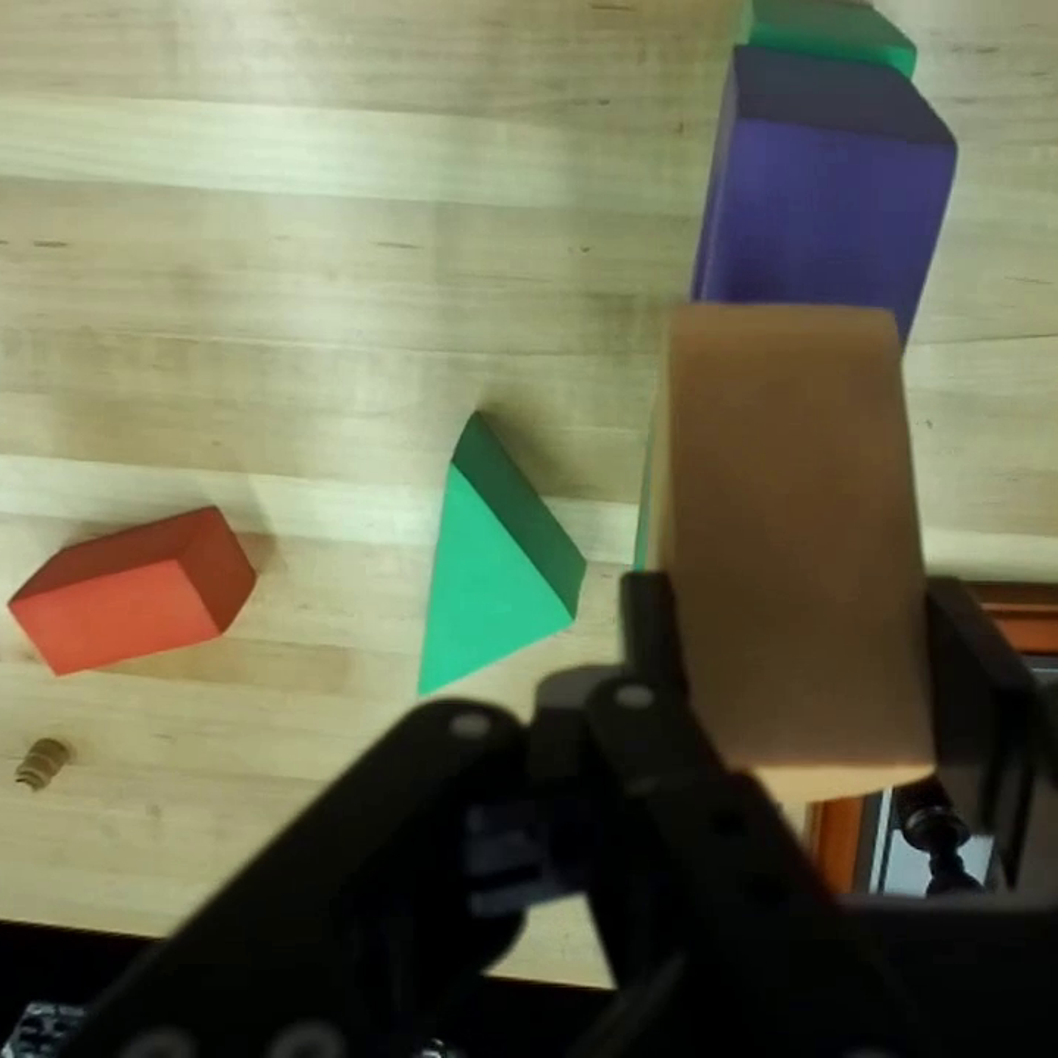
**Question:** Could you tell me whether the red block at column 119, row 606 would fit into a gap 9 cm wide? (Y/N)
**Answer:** Y

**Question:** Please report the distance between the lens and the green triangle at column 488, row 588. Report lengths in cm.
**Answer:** roughly 36.7 cm

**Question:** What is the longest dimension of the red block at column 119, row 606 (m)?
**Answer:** roughly 0.084 m

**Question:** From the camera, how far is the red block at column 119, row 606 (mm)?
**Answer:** roughly 389 mm

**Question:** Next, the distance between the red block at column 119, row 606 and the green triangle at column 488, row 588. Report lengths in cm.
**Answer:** roughly 13.7 cm

